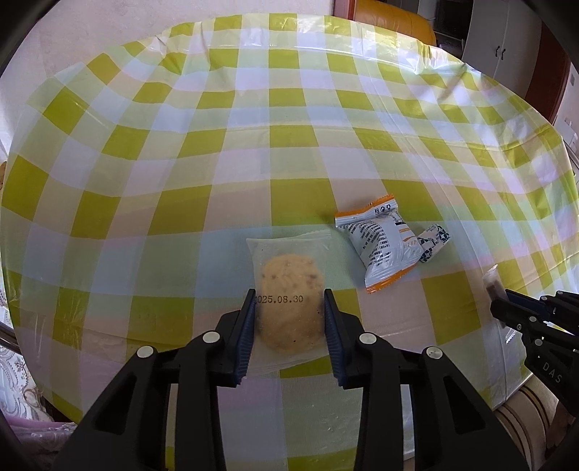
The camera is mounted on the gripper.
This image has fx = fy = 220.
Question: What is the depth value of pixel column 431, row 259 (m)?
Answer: 0.156 m

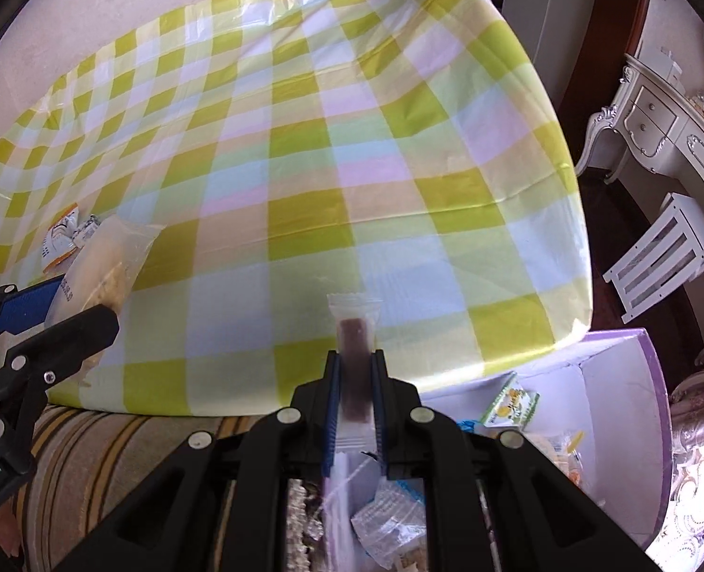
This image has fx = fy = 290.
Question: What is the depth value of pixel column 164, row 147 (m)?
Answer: 0.264 m

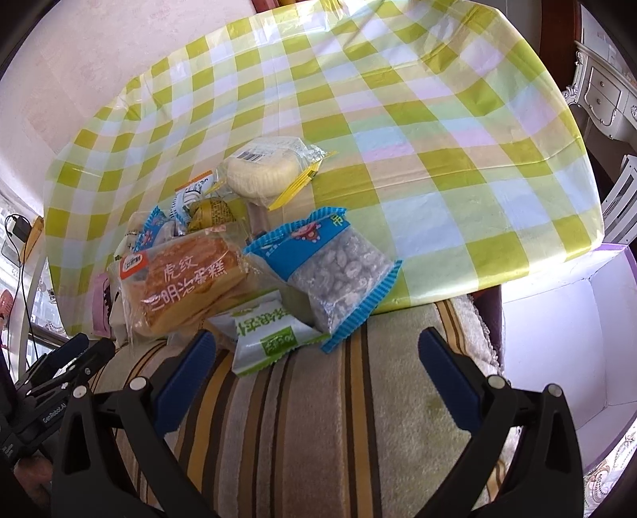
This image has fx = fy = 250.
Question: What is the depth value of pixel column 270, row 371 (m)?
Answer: 0.133 m

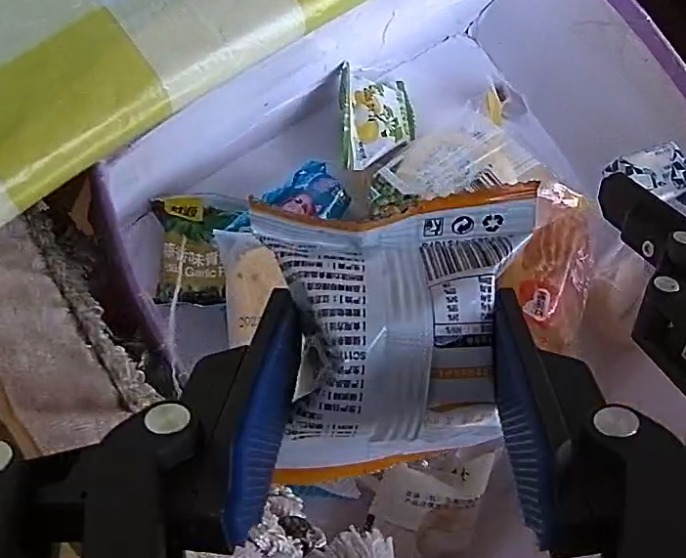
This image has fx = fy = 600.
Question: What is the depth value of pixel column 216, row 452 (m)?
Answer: 0.080 m

